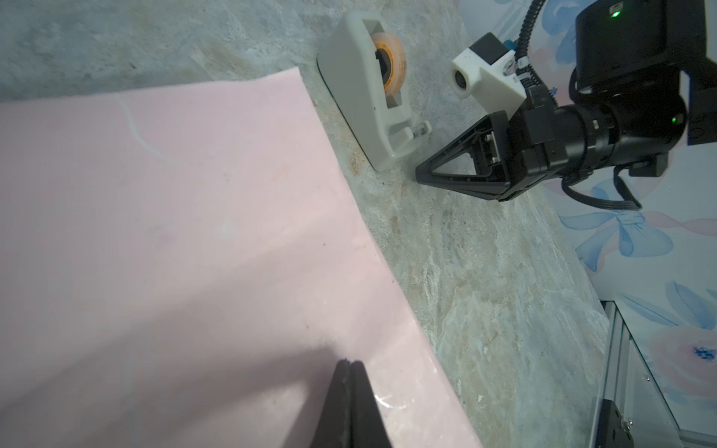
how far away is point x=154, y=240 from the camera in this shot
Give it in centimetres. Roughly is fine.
8 cm
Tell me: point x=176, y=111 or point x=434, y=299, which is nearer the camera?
Point x=176, y=111
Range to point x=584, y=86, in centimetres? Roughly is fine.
22 cm
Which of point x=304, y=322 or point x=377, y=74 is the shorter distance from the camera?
Point x=304, y=322
